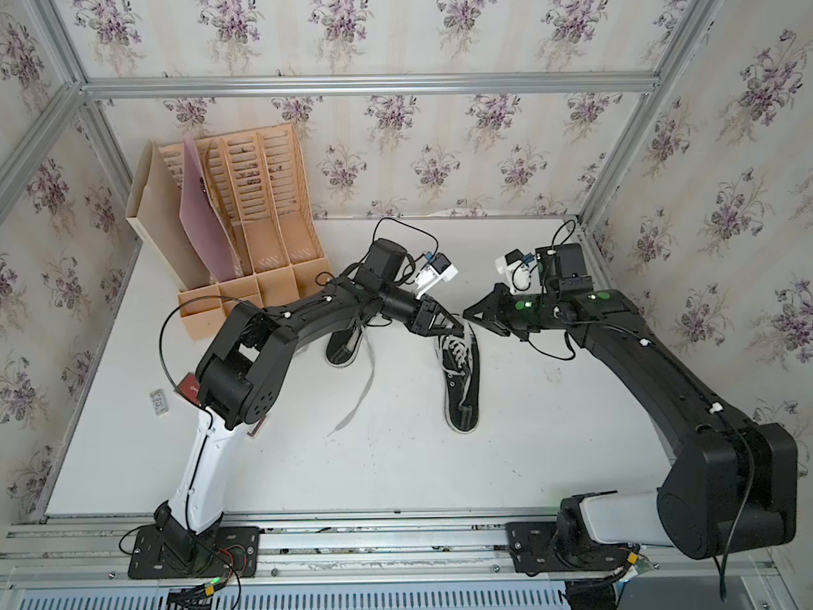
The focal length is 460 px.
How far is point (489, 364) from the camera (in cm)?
96.2
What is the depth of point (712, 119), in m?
0.865
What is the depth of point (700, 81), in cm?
89.5
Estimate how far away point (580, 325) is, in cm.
60.0
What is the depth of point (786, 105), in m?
0.729
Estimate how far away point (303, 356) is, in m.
0.968
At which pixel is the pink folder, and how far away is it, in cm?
(210, 236), 100.9 cm
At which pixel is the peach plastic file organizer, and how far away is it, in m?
(257, 177), 1.115 m
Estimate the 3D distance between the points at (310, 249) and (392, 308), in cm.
40.5
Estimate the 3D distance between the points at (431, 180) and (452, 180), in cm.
5.2
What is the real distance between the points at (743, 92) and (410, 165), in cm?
64.0
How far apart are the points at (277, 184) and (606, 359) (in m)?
0.837
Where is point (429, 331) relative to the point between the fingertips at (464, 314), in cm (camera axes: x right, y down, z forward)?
-6.8, 2.8, -2.1
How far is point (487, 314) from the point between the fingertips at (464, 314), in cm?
9.7
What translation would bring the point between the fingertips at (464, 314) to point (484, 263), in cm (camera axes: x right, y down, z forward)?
3.0, -9.3, -1.4
